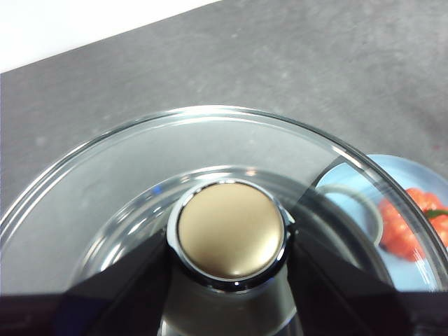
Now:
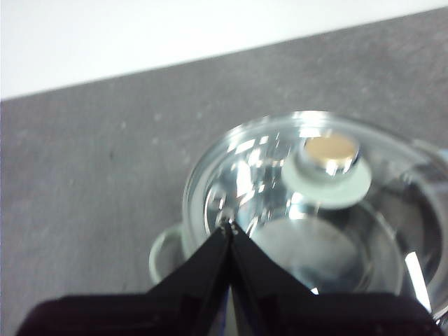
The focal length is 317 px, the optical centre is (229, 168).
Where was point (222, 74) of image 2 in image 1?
[120, 64]
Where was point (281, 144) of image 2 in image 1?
hidden
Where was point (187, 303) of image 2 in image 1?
on the gripper
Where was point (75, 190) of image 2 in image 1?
out of view
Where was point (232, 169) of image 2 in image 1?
hidden
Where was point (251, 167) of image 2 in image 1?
hidden
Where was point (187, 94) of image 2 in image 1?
[77, 99]
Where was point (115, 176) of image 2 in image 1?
out of view
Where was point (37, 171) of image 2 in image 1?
out of view
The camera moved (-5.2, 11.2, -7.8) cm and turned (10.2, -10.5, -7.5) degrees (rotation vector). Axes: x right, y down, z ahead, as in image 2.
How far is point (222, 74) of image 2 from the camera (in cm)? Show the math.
In image 1: (120, 64)
Lens distortion: small
With the camera's turn undone = (120, 64) rotated by (-10.2, 10.5, 7.5) degrees = (195, 118)
Disparity in y = 118 - 74 = 44 px
Pixels from centre = 118 - 168 = -50 px
Depth = (focal length · move down - pixels from centre · move ahead) / disparity = (317 · 11.2 - (-50) · (-7.8)) / 44 = (3550.4 - 390) / 44 = 3160.4 / 44 = 71.8 cm
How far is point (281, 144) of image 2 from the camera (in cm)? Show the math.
In image 1: hidden, so can't triangulate
Estimated depth ≈ 36.2 cm
